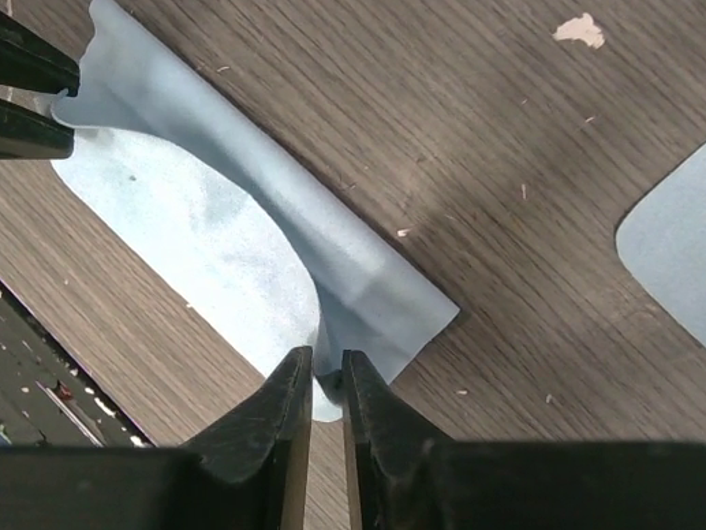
Query: Give the depth of the spot at pixel (318,432) relative to the camera. Use inches. A rough figure will do.
Result: 7 inches
Query: Give the 3D distance separating the spot at pixel (25,433) and the spot at pixel (312,92). Use inches. A rough figure will do.
Result: 8 inches
Query: Not the pixel distance, the real one: how far is the spot at pixel (556,258) from the spot at pixel (318,432) (inches)? A rough figure will do.
Result: 4 inches
